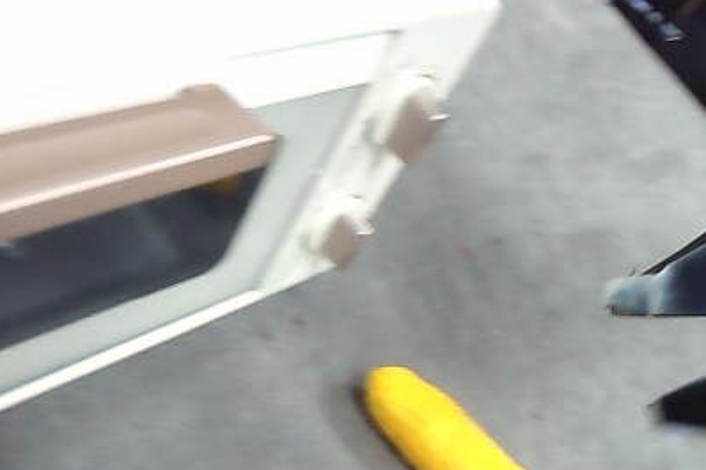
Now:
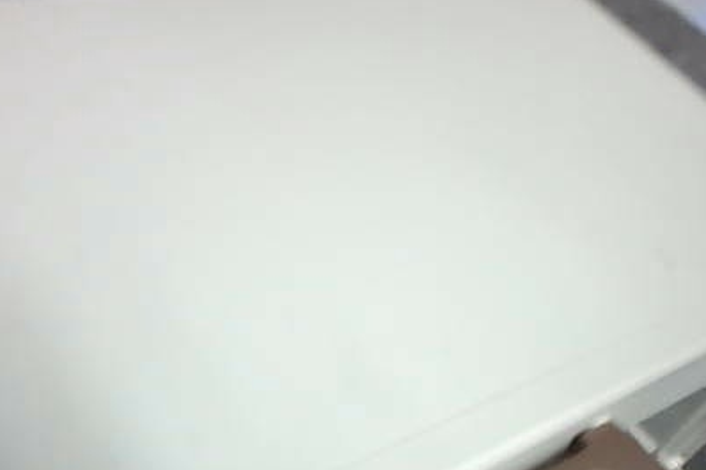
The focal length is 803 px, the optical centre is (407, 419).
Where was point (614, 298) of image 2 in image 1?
out of view
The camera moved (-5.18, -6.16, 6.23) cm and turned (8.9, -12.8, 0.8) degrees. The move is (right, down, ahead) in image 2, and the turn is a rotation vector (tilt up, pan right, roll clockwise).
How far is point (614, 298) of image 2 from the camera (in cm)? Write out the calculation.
In image 1: out of view, so can't triangulate
Estimated depth ≈ 21.1 cm
